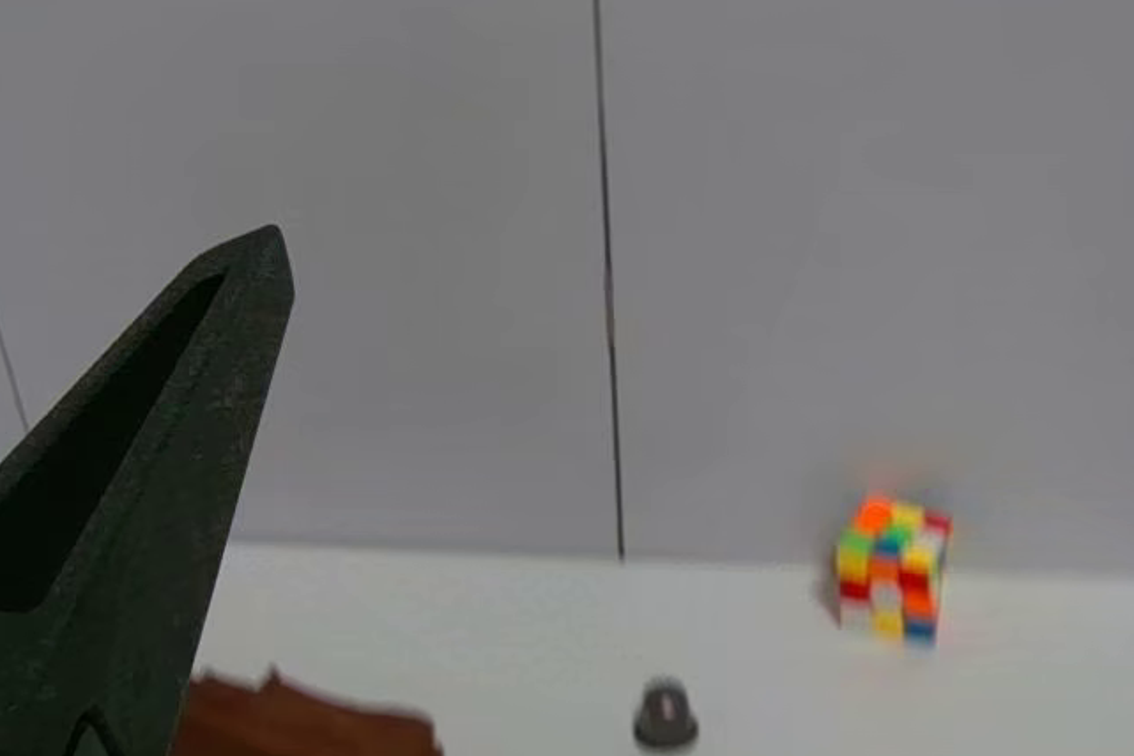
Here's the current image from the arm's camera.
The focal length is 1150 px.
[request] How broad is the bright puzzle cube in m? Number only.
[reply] 0.062
